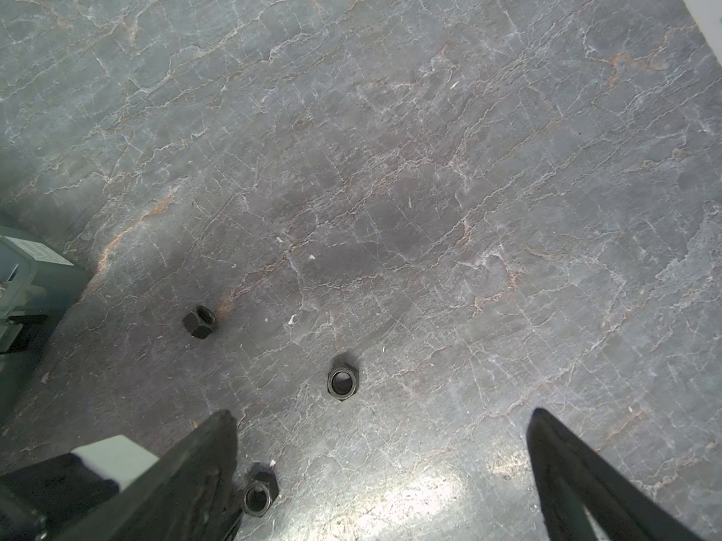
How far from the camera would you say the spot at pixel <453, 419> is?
approx. 0.212 m

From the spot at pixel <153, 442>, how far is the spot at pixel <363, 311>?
approx. 0.181 m

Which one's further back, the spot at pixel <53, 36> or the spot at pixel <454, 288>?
the spot at pixel <53, 36>

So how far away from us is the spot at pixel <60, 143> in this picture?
approx. 0.285 m

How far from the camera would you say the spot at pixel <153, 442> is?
approx. 0.241 m

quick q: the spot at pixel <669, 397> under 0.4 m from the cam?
yep

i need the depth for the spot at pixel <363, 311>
approx. 0.229 m

